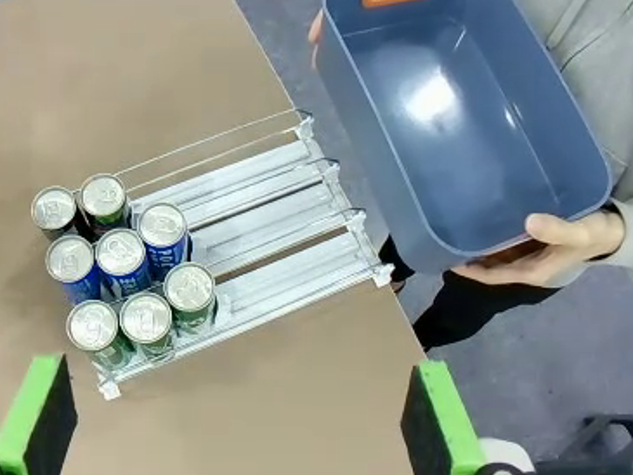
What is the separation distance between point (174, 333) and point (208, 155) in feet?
0.828

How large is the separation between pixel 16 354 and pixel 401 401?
0.473m

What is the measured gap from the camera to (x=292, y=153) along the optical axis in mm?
836

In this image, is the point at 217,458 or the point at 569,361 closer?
the point at 217,458

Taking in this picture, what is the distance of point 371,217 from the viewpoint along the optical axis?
5.818 feet

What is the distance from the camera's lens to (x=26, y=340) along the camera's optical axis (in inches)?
27.54

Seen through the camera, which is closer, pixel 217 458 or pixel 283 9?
pixel 217 458

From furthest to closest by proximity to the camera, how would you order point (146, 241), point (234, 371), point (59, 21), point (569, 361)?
1. point (569, 361)
2. point (59, 21)
3. point (234, 371)
4. point (146, 241)

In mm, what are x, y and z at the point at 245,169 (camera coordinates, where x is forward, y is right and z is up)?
(819, -93, 90)

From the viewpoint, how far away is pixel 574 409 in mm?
1690

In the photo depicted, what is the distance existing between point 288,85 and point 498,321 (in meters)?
0.967

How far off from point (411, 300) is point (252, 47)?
101.8 cm

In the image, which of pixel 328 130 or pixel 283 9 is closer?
pixel 328 130

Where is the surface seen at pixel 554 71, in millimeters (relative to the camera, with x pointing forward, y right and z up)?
(573, 239, 158)

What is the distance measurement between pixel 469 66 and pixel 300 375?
1.331 ft

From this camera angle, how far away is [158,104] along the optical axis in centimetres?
84.3

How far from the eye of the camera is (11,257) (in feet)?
2.405

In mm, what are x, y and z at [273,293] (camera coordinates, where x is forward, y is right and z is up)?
(762, -52, -69)

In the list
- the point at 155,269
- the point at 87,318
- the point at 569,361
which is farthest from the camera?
the point at 569,361

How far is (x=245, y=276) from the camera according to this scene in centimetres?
76.6

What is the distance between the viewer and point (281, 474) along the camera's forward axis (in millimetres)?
691

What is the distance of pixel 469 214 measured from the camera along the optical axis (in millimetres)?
610

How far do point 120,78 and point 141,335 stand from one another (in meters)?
0.435
